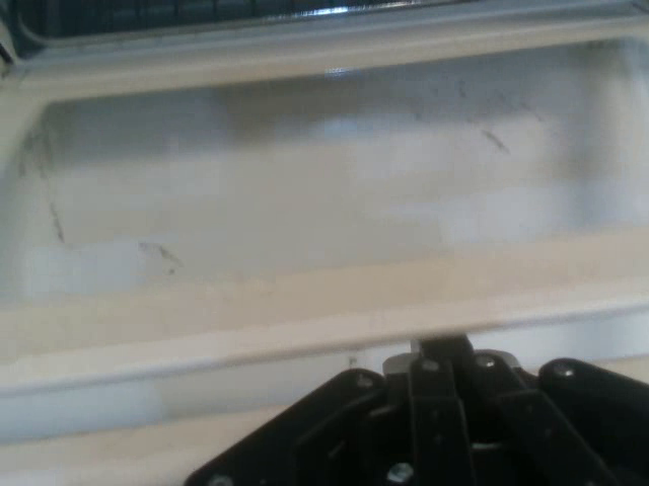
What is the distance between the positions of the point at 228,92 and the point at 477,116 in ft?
0.522

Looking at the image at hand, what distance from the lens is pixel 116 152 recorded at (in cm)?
37.8

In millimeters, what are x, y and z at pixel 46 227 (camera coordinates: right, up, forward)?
(-162, 9, 358)

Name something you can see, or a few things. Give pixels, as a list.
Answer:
- handle (203, 350)

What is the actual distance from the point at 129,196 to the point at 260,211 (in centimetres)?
7.8

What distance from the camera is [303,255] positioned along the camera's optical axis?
35.5 centimetres

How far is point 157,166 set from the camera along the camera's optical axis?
37.4 centimetres

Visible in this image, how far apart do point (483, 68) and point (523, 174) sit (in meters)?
0.081

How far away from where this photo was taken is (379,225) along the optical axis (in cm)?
36.2

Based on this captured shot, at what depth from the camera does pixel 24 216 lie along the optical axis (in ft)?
1.180

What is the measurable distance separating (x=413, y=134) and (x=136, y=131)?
0.566ft

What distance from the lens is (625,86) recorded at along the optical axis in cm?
39.9

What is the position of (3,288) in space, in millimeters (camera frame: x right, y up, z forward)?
(-179, -26, 345)

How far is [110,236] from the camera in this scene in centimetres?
35.8

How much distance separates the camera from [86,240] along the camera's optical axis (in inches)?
14.03
